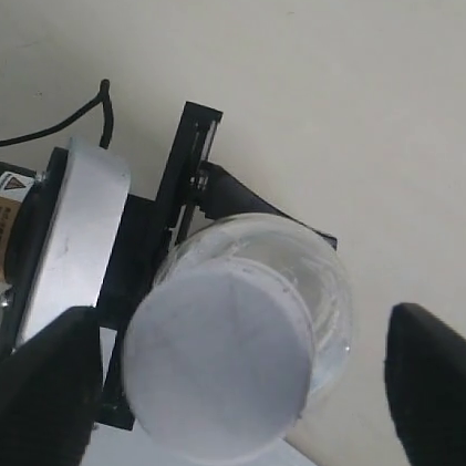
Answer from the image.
**Question:** Estimate the left/right move needed to align the gripper with the cap located at (219, 361). Report lengths in meters. Leave out the unit. Count right as positive.
**Answer:** -0.006

